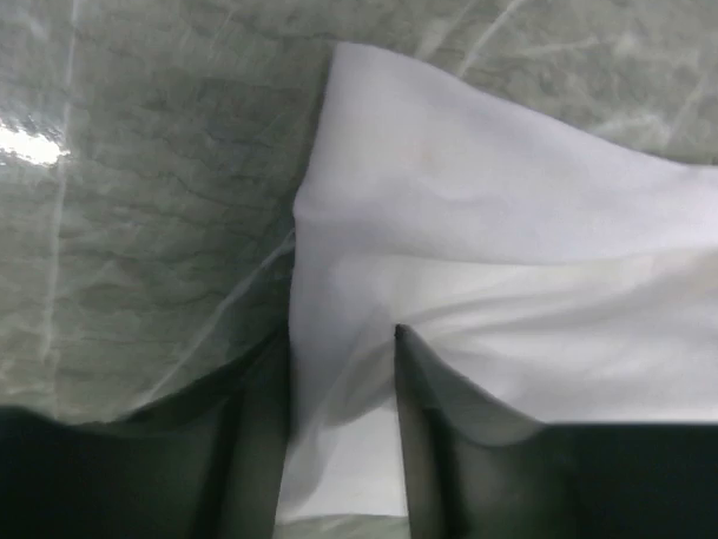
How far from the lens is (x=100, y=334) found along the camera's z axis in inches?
5.07

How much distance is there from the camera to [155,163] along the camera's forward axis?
11.4 cm

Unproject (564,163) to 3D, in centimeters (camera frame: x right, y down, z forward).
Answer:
(6.8, -3.5, 15.2)

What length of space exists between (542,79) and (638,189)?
60 mm

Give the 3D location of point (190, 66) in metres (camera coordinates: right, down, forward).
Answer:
(-0.039, -0.047, 0.107)

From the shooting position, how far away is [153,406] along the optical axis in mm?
82

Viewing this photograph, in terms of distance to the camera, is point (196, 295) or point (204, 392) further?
point (196, 295)

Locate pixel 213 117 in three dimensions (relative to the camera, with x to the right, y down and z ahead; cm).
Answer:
(-3.6, -3.7, 11.4)

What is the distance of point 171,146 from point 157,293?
4.1 centimetres

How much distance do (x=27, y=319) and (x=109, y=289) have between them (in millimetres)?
21

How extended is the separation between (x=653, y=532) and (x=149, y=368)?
139 millimetres

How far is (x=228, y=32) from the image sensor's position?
10.7 centimetres

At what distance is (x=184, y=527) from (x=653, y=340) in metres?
0.205

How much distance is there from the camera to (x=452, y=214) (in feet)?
0.469

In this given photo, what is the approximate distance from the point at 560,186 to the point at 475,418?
4.22 inches

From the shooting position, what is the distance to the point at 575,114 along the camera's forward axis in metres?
0.156

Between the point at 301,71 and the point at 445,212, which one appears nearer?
the point at 301,71

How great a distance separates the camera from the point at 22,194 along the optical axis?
0.349 feet

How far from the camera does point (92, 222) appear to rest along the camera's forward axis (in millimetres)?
115

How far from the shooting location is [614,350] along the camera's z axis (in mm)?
193

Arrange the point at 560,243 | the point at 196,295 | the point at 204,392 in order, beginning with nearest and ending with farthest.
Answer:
the point at 204,392 → the point at 196,295 → the point at 560,243

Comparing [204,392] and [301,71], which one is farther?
[301,71]

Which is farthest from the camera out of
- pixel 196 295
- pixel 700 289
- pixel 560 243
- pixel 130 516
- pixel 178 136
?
pixel 700 289
